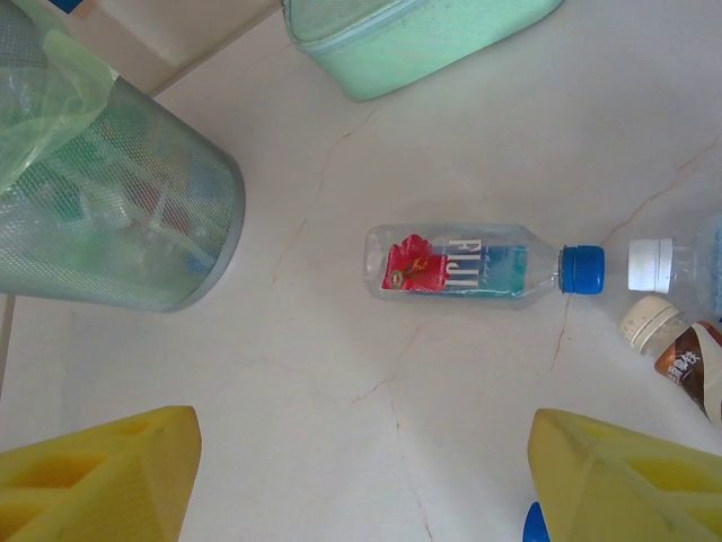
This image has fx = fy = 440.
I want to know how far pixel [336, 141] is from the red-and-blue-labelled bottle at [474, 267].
Approximately 0.226m.
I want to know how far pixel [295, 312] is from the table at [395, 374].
Approximately 0.120m.
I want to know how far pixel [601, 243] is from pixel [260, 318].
Approximately 0.308m.
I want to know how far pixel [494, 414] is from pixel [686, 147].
Approximately 0.219m.
